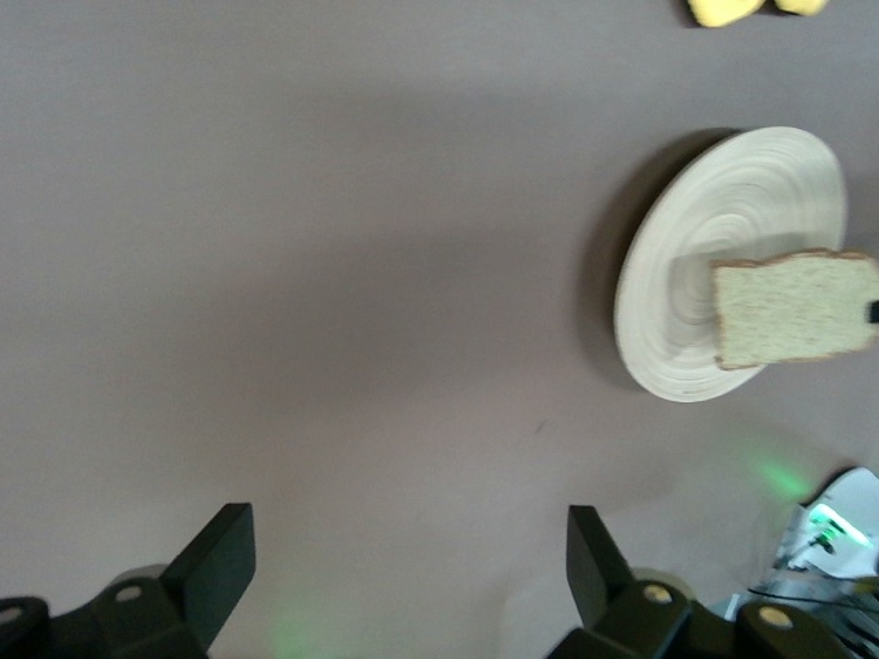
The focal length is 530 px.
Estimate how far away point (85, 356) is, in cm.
39.0
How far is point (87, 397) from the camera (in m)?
0.403
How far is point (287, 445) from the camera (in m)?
0.489
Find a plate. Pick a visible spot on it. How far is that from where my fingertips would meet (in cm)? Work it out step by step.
Where the fingertips would meet: at (410, 536), depth: about 16.4 cm
Plate: at (761, 198), depth: about 55.5 cm
Ahead = object depth - fingertip depth = 55.5 - 16.4 = 39.1 cm
Right of the fingertips: about 34.5 cm
Down from the fingertips: about -20.6 cm
Straight-line distance = sqrt(ahead^2 + right^2 + down^2) = sqrt(39.1^2 + 34.5^2 + (-20.6)^2) = 56.1 cm
